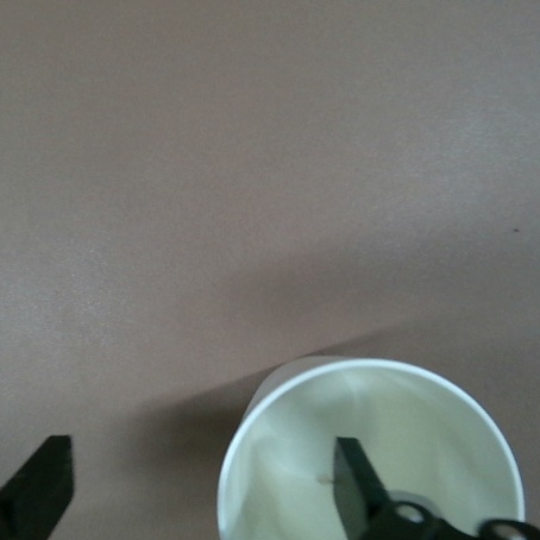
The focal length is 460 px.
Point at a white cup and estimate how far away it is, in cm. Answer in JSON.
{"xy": [435, 449], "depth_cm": 16.5}
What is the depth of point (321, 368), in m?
0.13
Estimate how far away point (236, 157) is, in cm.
20.8
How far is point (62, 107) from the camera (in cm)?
20.9
